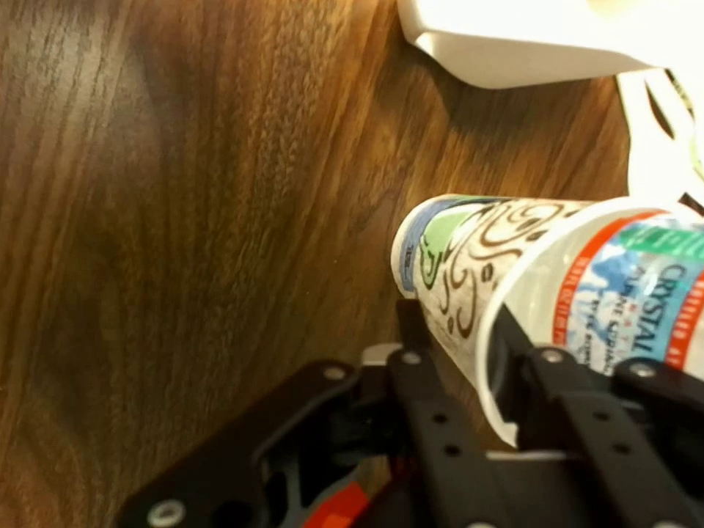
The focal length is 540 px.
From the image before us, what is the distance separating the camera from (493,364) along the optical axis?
0.148 meters

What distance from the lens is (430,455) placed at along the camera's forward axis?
0.086 meters

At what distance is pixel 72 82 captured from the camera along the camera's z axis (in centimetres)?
20.2

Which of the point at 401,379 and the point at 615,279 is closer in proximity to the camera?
the point at 401,379

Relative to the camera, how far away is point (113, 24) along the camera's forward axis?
20.1cm

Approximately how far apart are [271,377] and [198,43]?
0.493 feet

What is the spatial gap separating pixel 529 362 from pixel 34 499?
0.728 ft

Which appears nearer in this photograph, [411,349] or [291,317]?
[411,349]

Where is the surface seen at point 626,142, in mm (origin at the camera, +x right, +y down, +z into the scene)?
(154, -68, 301)

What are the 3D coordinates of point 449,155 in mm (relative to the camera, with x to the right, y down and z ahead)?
(47, -53, 263)

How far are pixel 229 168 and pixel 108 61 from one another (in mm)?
59

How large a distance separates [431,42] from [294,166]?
0.077m

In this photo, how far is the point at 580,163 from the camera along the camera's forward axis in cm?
29.3

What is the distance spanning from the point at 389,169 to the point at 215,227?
0.278ft

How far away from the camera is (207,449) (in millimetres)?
95

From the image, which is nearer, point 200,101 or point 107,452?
point 200,101

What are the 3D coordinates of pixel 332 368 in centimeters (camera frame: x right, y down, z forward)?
(-0.4, 2.4, 12.1)

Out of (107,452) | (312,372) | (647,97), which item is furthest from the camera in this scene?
(647,97)

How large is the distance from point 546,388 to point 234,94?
17.1 centimetres

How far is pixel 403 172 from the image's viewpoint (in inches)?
10.11

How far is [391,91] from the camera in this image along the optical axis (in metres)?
0.244

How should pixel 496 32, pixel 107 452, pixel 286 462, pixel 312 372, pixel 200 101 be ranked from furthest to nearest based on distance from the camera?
pixel 107 452 → pixel 200 101 → pixel 496 32 → pixel 312 372 → pixel 286 462

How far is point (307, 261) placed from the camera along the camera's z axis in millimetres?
251
